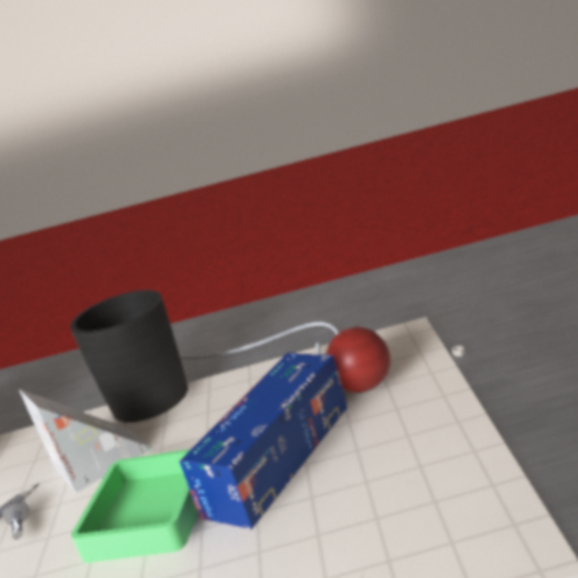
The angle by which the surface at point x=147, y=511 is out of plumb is 90°.
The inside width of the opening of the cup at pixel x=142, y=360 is 77 millimetres.
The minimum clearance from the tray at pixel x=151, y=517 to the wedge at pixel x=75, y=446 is 27 millimetres.
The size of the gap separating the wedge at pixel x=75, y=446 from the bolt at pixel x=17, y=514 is 34 millimetres.
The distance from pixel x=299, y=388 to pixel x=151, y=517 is 143 millimetres.
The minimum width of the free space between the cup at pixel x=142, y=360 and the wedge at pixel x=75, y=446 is 10 millimetres.
